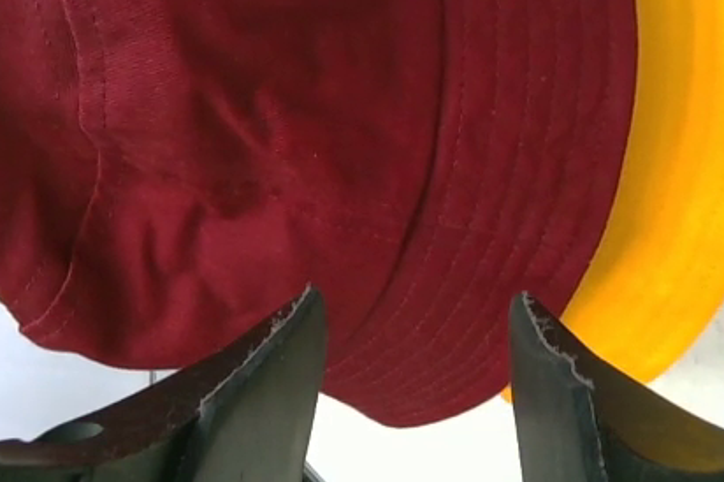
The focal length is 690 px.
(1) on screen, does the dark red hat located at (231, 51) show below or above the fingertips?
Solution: Above
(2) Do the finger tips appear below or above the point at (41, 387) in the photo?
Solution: Above
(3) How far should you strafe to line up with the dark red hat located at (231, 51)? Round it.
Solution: 4 cm to the left
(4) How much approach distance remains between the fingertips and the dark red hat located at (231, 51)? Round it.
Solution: Approximately 4 cm
